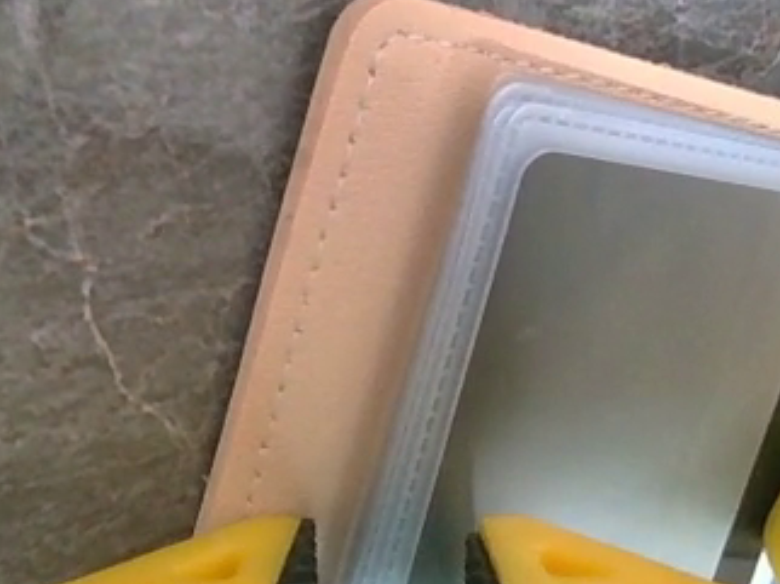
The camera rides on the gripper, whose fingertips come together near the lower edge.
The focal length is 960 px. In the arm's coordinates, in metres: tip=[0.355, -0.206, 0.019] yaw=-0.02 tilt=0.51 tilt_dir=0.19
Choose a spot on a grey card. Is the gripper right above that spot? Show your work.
Grey card: at (655, 325)
Where the gripper would land: (375, 542)
Offset right in the picture ≈ 0.034 m
Offset up in the picture ≈ 0.017 m
Picture right, in the arm's axes = (cos(yaw), sin(yaw)) = (cos(-0.02), sin(-0.02)) = (1.000, -0.020)
Picture up, in the arm's axes = (-sin(yaw), cos(yaw)) = (0.020, 1.000)
Move = offset right × picture right + offset up × picture up = 0.034 × (1.000, -0.020) + 0.017 × (0.020, 1.000) = (0.034, 0.016) m
New position = tip + move = (0.355, -0.206) + (0.034, 0.016) = (0.389, -0.190) m
Distance to move = √(0.034² + 0.016²) = 0.038 m
Lined up (within 0.02 m)? 0.038 ≥ 0.02, so no
